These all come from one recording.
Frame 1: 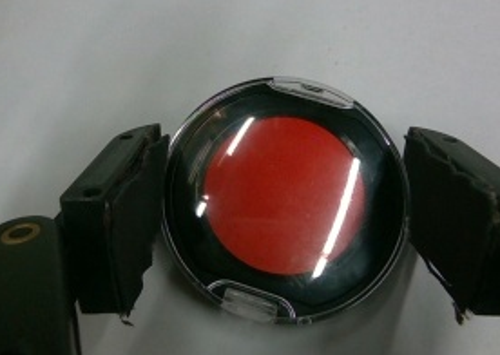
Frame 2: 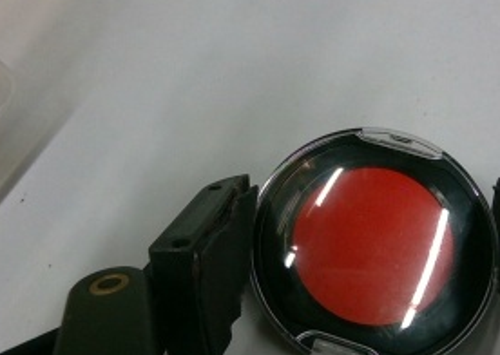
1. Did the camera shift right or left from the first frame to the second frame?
Left.
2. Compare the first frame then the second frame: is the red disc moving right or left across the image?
Right.
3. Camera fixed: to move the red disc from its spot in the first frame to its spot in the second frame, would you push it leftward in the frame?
No.
